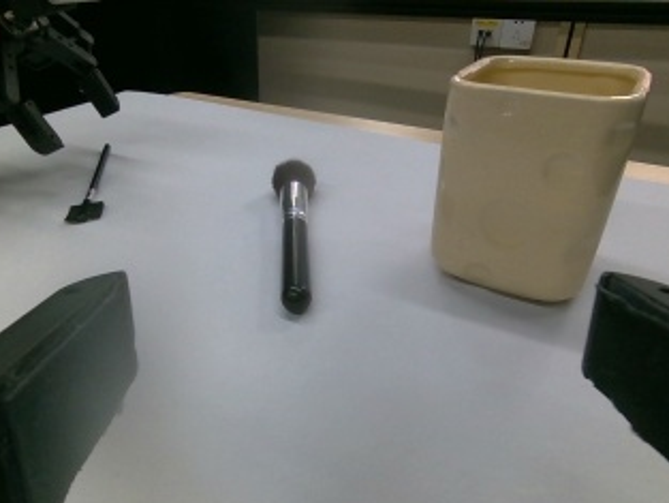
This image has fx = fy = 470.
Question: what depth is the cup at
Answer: 7.7in

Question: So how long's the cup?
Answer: 5.2in

